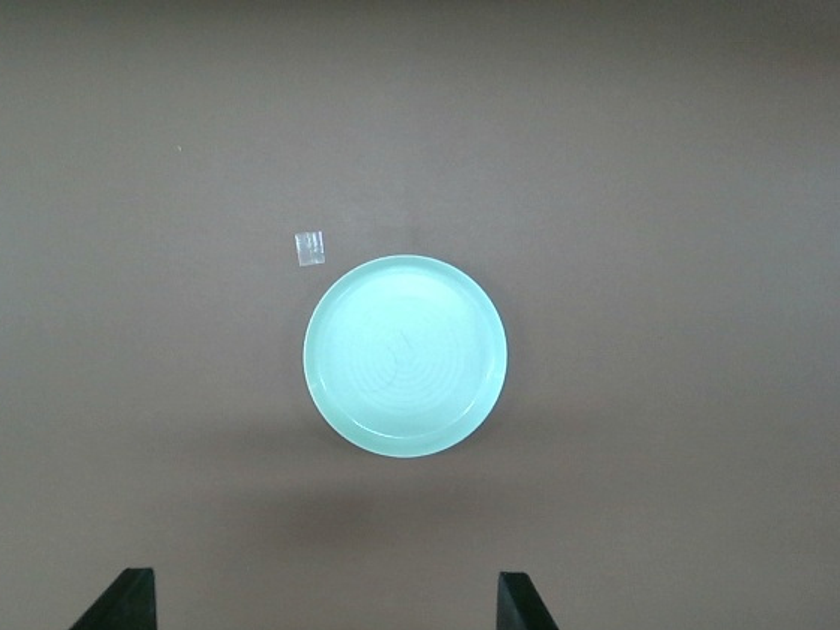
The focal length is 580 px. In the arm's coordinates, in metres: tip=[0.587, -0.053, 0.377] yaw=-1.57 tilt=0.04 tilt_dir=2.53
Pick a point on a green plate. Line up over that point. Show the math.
Green plate: at (405, 356)
Going straight down, the gripper lands at: (363, 384)
Offset right in the picture: about 0.039 m
Offset up in the picture: about 0.026 m
Picture right, in the arm's axes = (cos(yaw), sin(yaw)) = (cos(-1.57), sin(-1.57)) = (0.001, -1.000)
Picture up, in the arm's axes = (-sin(yaw), cos(yaw)) = (1.000, 0.001)
Move = offset right * picture right + offset up * picture up = 0.039 * (0.001, -1.000) + 0.026 * (1.000, 0.001) = (0.026, -0.039) m
Target = tip + move = (0.587, -0.053) + (0.026, -0.039) = (0.613, -0.092) m
Distance to move = sqrt(0.026^2 + (-0.039)^2) = 0.047 m
Lined up already (within 0.02 m)? 0.047 >= 0.02, so no
